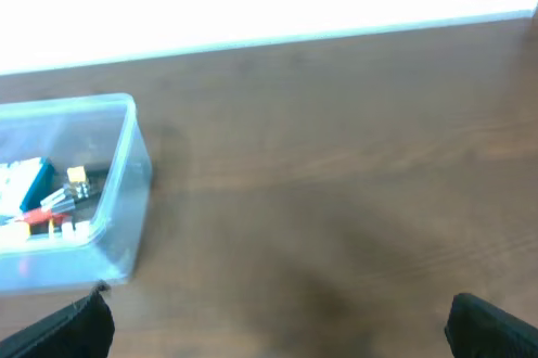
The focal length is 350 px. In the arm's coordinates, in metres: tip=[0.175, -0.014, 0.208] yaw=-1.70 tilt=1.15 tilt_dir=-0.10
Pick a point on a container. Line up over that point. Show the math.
Container: at (76, 131)
Where the gripper would land: below the image
Offset right in the image ≈ -0.245 m
Offset up in the image ≈ 0.284 m
Image right, in the arm's axes = (cos(yaw), sin(yaw)) = (cos(-1.70), sin(-1.70)) = (-0.129, -0.992)
Image up, in the arm's axes = (-sin(yaw), cos(yaw)) = (0.992, -0.129)
Move = offset right × image right + offset up × image up = -0.245 × (-0.129, -0.992) + 0.284 × (0.992, -0.129) = (0.313, 0.206) m
New position = tip + move = (0.175, -0.014) + (0.313, 0.206) = (0.488, 0.192) m
Distance to move = √(0.313² + 0.206²) = 0.375 m
Lined up before the move (within 0.02 m)? 0.375 ≥ 0.02, so no
